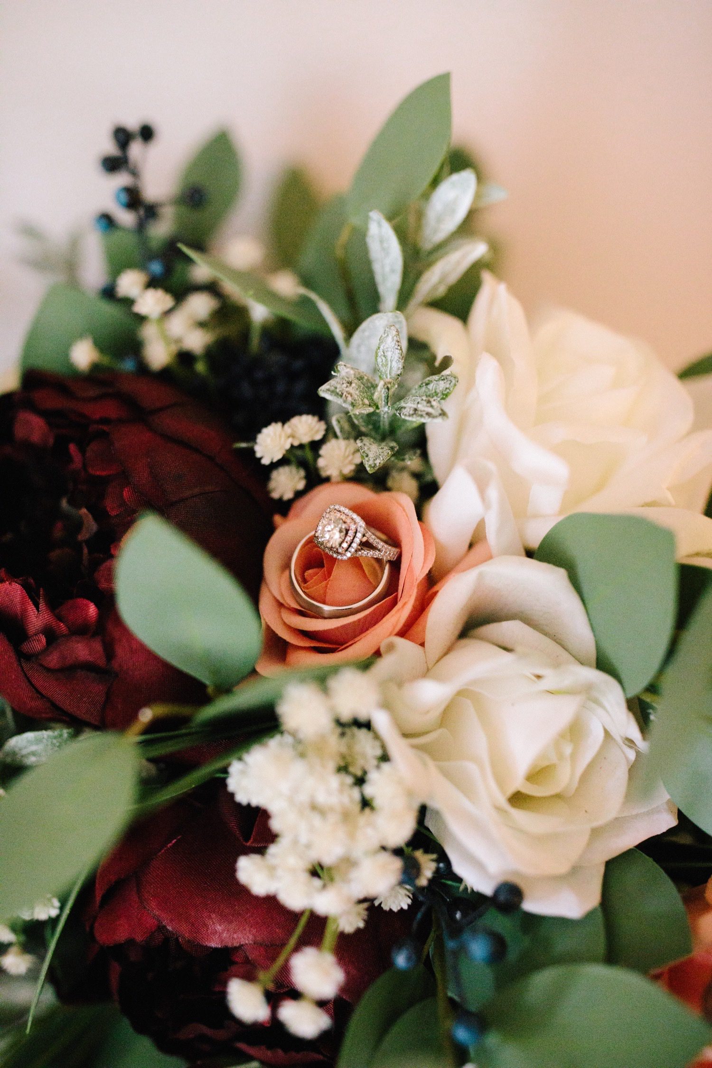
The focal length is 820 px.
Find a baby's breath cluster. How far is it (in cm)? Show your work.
Location: (323, 834)
Endpoints: (301, 1036), (340, 671)
Apparent size = √((340 − 301)² + (1036 − 671)²) = 367 px
Actual size ≈ 6.3 cm
Distance from the camera = focal length × actual size / apparent size = 820 × 6.3 / 367 = 14.1 cm
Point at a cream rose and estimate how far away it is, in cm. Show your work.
Location: (520, 736)
Endpoints: (456, 576), (584, 912)
Apparent size = √((584 − 456)² + (912 − 576)²) = 360 px
Actual size ≈ 6.8 cm
Distance from the camera = focal length × actual size / apparent size = 820 × 6.8 / 360 = 15.5 cm
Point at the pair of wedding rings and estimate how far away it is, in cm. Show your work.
Location: (344, 546)
Endpoints: (323, 618), (359, 515)
Apparent size = √((359 − 323)² + (618 − 515)²) = 109 px
Actual size ≈ 2.2 cm
Distance from the camera = focal length × actual size / apparent size = 820 × 2.2 / 109 = 16.6 cm
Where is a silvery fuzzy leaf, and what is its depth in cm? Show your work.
Location: (384, 259)
Endpoints: (378, 211), (391, 311)
Apparent size = √((391 − 378)² + (311 − 211)²) = 101 px
Actual size ≈ 2.4 cm
Distance from the camera = focal length × actual size / apparent size = 820 × 2.4 / 101 = 19.5 cm
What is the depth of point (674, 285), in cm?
26.2
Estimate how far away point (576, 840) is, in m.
0.154
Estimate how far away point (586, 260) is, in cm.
26.1
